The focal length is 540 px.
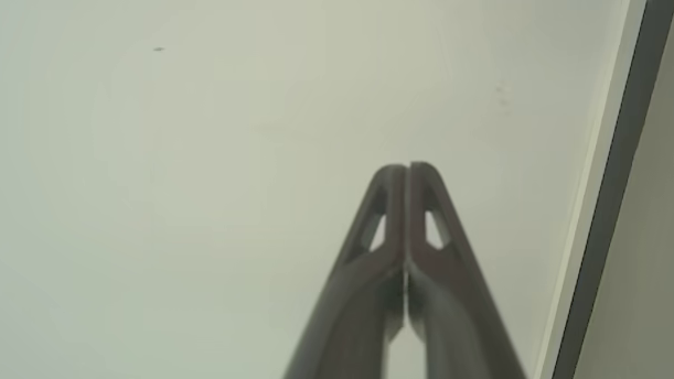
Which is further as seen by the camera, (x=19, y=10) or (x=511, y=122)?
(x=511, y=122)

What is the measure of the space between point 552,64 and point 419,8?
184mm

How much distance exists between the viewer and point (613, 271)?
2.403ft

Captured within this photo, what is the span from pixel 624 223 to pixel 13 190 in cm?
72.9

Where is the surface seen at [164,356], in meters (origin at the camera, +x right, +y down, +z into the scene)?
(-0.208, 0.203, 0.735)

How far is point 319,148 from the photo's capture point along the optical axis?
62.5cm

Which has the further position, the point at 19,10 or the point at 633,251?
the point at 633,251

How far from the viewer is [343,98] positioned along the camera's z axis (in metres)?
0.601

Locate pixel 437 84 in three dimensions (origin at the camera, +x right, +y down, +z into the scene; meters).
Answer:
(0.114, -0.121, 0.605)

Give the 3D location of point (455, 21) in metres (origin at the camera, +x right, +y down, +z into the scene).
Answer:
(0.129, -0.186, 0.573)

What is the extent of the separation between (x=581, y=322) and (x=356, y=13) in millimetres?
582

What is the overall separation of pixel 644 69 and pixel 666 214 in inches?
7.22

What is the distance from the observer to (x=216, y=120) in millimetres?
597

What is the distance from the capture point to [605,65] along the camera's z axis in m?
0.620

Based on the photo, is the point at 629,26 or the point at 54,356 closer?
the point at 629,26

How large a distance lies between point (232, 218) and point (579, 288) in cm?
50.5

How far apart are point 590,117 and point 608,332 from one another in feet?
1.028

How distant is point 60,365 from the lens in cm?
72.2

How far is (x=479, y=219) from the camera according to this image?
697 millimetres

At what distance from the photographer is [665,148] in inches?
24.19

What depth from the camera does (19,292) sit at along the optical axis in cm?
66.8
